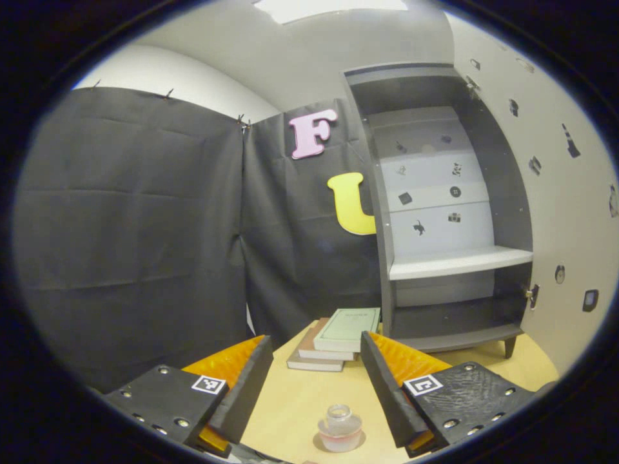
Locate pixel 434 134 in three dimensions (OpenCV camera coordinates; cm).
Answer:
(47.2, -42.8, 59.7)

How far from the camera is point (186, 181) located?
844 mm

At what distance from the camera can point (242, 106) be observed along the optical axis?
1.70 metres

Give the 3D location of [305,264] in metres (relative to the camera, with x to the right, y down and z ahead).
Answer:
(-0.020, 0.175, 0.961)

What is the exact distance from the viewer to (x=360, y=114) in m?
0.45

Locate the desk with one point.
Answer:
(298, 403)

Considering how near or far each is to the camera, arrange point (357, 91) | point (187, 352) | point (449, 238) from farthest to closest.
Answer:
point (187, 352)
point (449, 238)
point (357, 91)

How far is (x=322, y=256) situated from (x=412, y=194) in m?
0.50

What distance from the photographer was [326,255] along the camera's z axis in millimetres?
913

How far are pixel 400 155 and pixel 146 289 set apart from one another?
1.14m

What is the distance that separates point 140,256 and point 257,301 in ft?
2.23

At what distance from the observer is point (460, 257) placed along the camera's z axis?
17.25 inches

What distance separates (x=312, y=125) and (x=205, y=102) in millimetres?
1065

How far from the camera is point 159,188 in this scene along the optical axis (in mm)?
714

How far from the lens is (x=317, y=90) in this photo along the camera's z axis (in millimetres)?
1990

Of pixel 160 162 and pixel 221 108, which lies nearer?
pixel 160 162

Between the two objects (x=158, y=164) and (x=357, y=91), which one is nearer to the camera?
(x=357, y=91)

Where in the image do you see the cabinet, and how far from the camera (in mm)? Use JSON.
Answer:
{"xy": [447, 212], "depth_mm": 584}

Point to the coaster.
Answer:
(340,439)

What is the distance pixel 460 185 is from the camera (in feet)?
1.83
